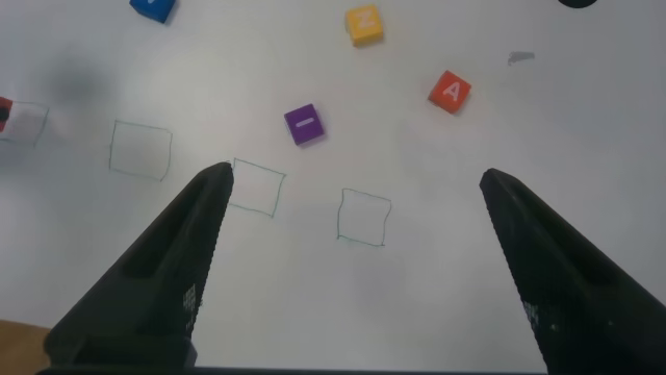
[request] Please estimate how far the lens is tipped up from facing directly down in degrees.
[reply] 4
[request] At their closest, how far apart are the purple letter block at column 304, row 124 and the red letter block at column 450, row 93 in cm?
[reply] 10.9
